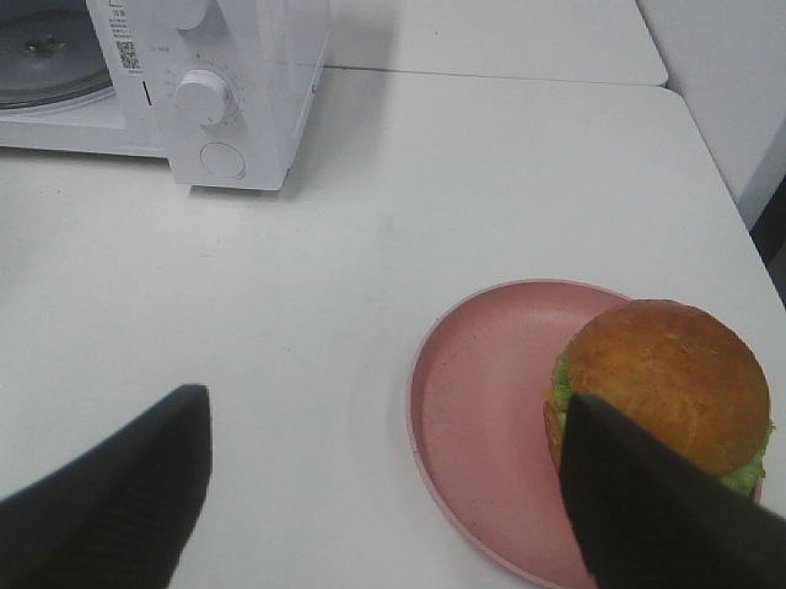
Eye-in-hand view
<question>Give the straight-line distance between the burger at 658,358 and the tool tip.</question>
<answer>23.6 cm</answer>
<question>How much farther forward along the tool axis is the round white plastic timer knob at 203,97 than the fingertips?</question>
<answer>35.6 cm</answer>
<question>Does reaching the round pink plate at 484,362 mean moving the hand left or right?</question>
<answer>right</answer>
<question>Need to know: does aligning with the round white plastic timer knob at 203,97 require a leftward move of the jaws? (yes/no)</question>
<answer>yes</answer>
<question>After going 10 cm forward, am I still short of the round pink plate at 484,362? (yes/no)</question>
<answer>yes</answer>
